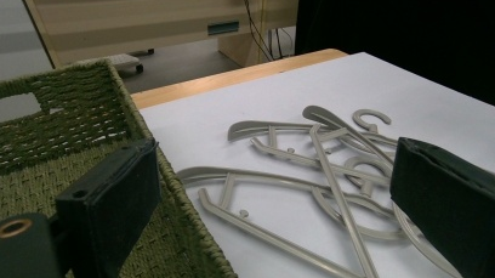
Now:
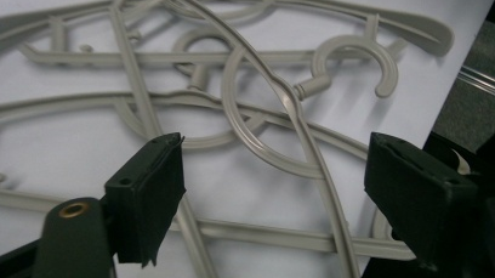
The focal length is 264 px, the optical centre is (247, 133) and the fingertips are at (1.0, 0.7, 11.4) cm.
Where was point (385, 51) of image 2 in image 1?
out of view
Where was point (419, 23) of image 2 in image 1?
out of view
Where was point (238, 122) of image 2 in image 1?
[406, 225]
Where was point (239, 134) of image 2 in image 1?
[407, 234]
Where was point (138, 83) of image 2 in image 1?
[335, 182]
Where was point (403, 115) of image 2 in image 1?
out of view
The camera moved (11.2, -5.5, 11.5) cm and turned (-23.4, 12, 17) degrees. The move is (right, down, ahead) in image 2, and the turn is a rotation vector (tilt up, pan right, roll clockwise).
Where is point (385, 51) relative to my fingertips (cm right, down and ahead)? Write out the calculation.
Same point in image 1: out of view, so can't triangulate
Estimated depth ≈ 22.5 cm
Right of the camera = (x − centre x) × depth / focal length = (385 − 247) × 22.5 / 264 = 11.8 cm
Down from the camera = (y − centre y) × depth / focal length = (51 − 133) × 22.5 / 264 = -7.0 cm
Offset = (right, down, depth) − fingertips = (11.8, -7.0, 22.5) − (1.0, 0.7, 11.4) = (10.8, -7.7, 11.1) cm
Would the fingertips close on that exact spot? no
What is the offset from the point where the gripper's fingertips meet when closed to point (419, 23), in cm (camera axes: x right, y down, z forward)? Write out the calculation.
Same point in image 1: out of view, so can't triangulate
Estimated depth ≈ 24.7 cm
Right of the camera ≈ 16.2 cm
Down from the camera ≈ -10.4 cm
Offset = (right, down, depth) − fingertips = (16.2, -10.4, 24.7) − (1.0, 0.7, 11.4) = (15.2, -11.1, 13.3) cm
Would the fingertips close on that exact spot? no
